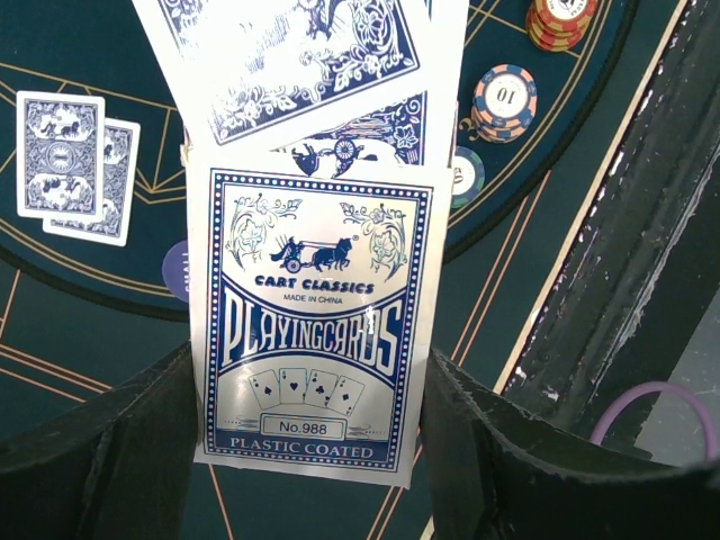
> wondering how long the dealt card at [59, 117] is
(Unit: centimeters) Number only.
8.7
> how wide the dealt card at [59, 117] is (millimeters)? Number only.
61
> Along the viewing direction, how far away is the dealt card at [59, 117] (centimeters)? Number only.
33.8
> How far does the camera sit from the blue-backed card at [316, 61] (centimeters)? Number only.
11.0
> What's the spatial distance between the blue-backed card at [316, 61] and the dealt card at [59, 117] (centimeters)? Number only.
30.4
